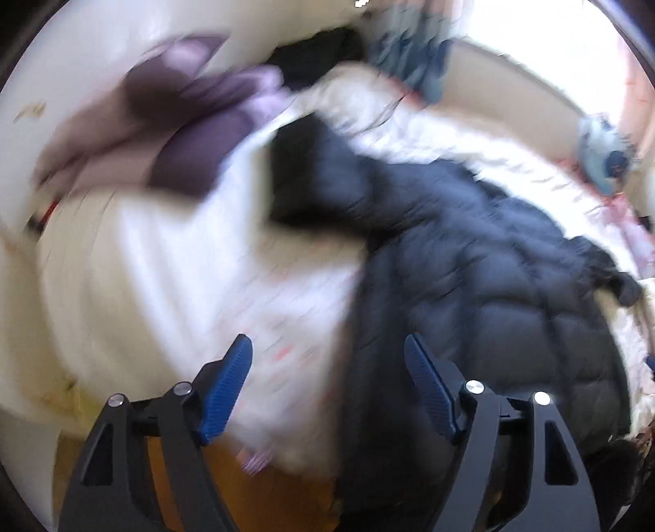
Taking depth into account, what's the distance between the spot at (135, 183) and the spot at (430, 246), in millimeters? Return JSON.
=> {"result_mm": 356}
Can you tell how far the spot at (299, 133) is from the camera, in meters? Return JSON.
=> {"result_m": 0.307}
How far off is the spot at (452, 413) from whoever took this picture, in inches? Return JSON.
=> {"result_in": 2.5}
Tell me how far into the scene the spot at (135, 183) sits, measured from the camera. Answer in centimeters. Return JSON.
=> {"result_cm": 19.7}
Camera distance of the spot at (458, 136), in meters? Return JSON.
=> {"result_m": 0.709}
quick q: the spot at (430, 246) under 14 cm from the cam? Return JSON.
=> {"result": false}
